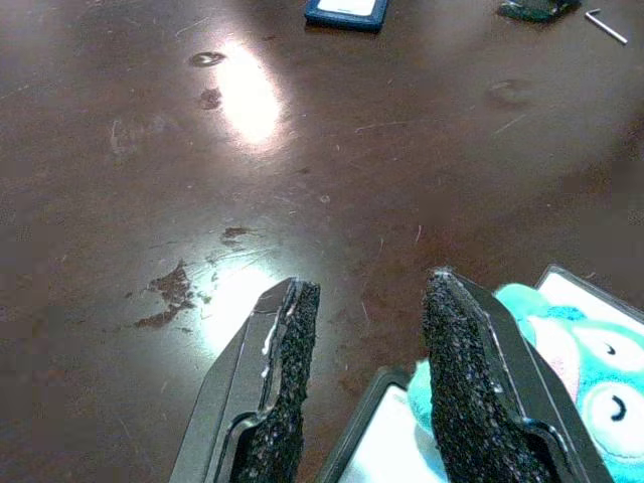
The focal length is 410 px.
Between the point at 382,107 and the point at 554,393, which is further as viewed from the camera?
the point at 382,107

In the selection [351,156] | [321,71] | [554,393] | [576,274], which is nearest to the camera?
[554,393]

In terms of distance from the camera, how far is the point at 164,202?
24.2 centimetres

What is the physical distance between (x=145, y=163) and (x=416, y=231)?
0.176 m

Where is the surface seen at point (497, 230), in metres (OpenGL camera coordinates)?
(0.096, 0.005, -0.228)

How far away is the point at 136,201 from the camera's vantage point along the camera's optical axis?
0.243 m

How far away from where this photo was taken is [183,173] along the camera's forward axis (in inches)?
10.09

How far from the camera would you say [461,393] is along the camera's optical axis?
80mm

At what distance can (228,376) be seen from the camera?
0.237 ft

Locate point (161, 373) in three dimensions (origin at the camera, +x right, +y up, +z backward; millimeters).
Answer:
(-74, -60, -183)

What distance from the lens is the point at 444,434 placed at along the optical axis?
89mm

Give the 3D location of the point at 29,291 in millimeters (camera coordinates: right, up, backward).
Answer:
(-150, -26, -205)

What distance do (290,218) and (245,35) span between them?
0.210 meters

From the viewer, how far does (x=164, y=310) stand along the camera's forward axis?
0.662 ft

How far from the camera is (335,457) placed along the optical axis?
158 mm

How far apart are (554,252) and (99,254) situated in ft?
0.810

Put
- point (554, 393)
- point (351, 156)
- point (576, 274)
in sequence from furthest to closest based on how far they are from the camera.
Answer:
point (351, 156) → point (576, 274) → point (554, 393)

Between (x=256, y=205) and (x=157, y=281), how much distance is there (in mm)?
69

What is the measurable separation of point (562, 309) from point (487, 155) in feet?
0.420

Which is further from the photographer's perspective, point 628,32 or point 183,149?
point 628,32

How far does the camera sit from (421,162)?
26.0 centimetres

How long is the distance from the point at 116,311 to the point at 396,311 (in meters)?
0.139

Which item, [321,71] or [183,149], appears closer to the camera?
[183,149]
